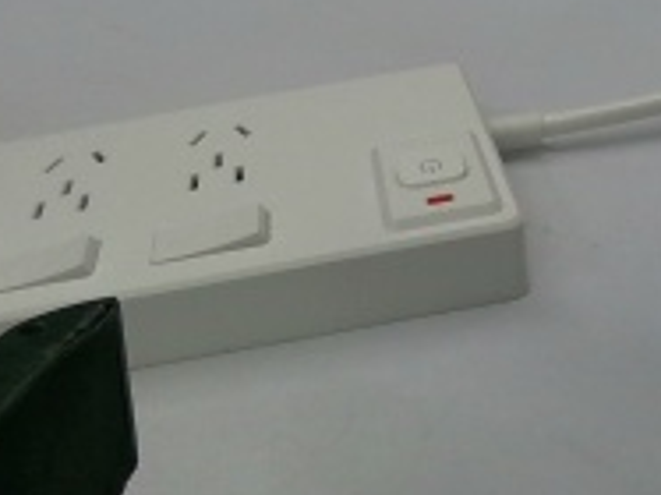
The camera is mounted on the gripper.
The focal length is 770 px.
Q: Tell me how far into the scene the spot at pixel (164, 284) sits, measured from the camera. (Unit: meters) Roughly is fine. Reply in plain English.
A: Around 0.19 m.
Q: Depth of the spot at pixel (334, 383) from the viewer? (Unit: meters) Roughly is fine. Reply in plain English.
A: Looks like 0.18 m.
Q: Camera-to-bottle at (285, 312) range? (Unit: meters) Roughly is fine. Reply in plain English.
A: I can't spot any bottle.
